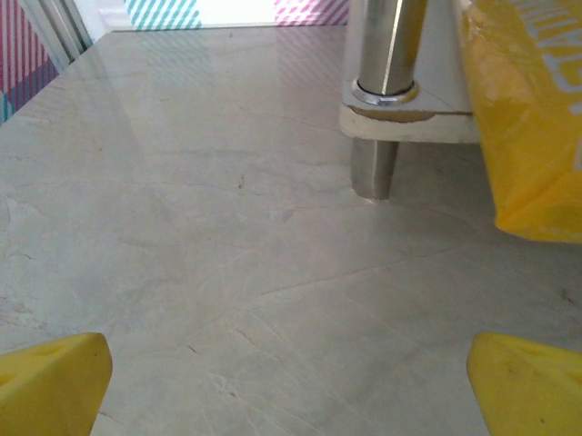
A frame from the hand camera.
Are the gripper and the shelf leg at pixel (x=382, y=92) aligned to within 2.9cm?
No

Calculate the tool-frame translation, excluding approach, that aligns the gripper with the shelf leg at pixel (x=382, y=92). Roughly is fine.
To line the gripper up with the shelf leg at pixel (x=382, y=92) in its own frame, it should move 2in to the right and 2in up.

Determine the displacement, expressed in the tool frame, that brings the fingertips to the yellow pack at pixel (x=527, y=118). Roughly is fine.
The gripper should go 3in to the right, 2in up and 2in forward.

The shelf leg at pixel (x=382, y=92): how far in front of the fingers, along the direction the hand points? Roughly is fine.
About 4in, forward only.

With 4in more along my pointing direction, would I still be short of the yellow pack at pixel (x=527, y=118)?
No

